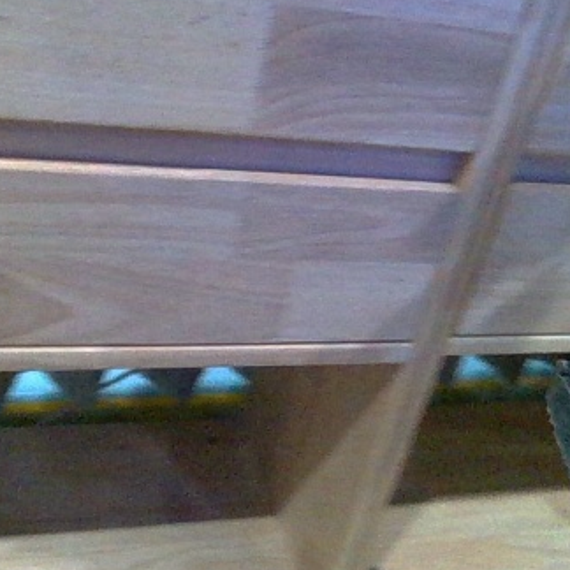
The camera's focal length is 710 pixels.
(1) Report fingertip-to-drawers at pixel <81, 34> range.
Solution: The drawers at pixel <81, 34> are 30.8 centimeters away.
